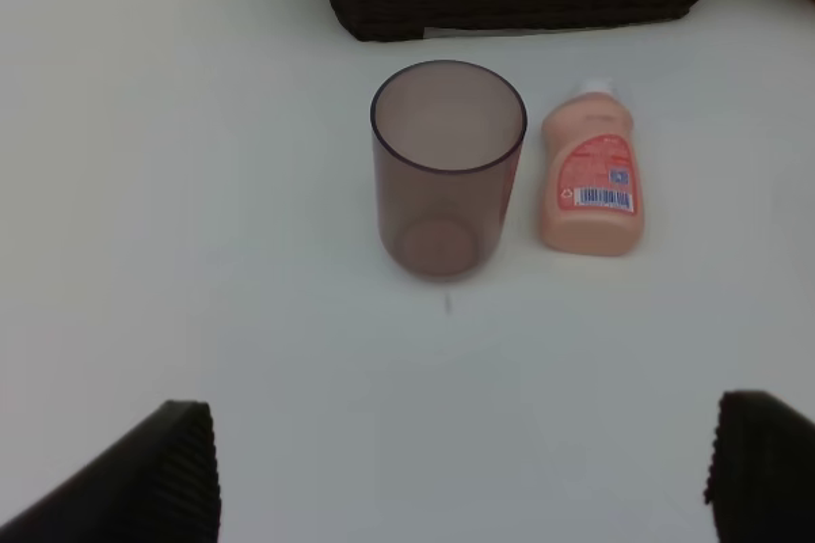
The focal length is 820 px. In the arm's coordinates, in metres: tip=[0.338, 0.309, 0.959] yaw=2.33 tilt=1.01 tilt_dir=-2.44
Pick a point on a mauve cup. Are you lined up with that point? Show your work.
Mauve cup: at (448, 118)
Spot straight below the gripper: below the picture
Gap right in the picture ≈ 0.016 m
Gap up in the picture ≈ 0.207 m
Picture right, in the arm's axes = (cos(yaw), sin(yaw)) = (cos(2.33), sin(2.33)) = (-0.688, 0.725)
Picture up, in the arm's axes = (-sin(yaw), cos(yaw)) = (-0.725, -0.688)
Move = gap right × picture right + gap up × picture up = 0.016 × (-0.688, 0.725) + 0.207 × (-0.725, -0.688) = (-0.161, -0.131) m
Target = tip + move = (0.338, 0.309) + (-0.161, -0.131) = (0.177, 0.178) m
Length of the move = √((-0.161)² + (-0.131)²) = 0.208 m
Lined up (within 0.02 m)? 0.208 ≥ 0.02, so no
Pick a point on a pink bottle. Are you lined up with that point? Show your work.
Pink bottle: at (591, 213)
Spot straight below the gripper: below the picture
Gap right in the picture ≈ 0.093 m
Gap up in the picture ≈ 0.193 m
Picture right, in the arm's axes = (cos(yaw), sin(yaw)) = (cos(2.33), sin(2.33)) = (-0.688, 0.725)
Picture up, in the arm's axes = (-sin(yaw), cos(yaw)) = (-0.725, -0.688)
Move = gap right × picture right + gap up × picture up = 0.093 × (-0.688, 0.725) + 0.193 × (-0.725, -0.688) = (-0.204, -0.065) m
Target = tip + move = (0.338, 0.309) + (-0.204, -0.065) = (0.134, 0.244) m
Length of the move = √((-0.204)² + (-0.065)²) = 0.214 m
Lined up (within 0.02 m)? 0.214 ≥ 0.02, so no
